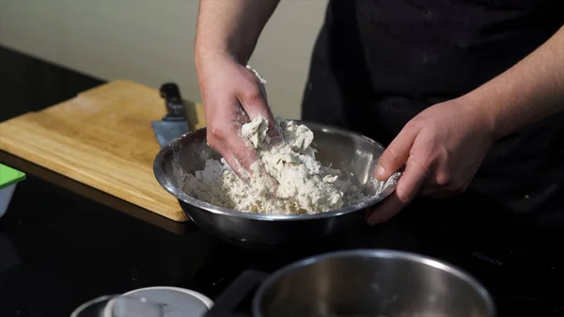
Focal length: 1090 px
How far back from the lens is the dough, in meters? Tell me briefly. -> 1.24 m.
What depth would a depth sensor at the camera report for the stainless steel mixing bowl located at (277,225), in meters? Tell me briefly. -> Approximately 1.16 m.
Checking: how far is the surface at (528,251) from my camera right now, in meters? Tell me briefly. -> Close to 1.29 m.
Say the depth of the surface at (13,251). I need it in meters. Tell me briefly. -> 1.25 m, roughly.
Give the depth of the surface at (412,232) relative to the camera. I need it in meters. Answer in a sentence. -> The surface at (412,232) sits about 1.32 m away.
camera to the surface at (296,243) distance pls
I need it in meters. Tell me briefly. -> 1.19 m or so.
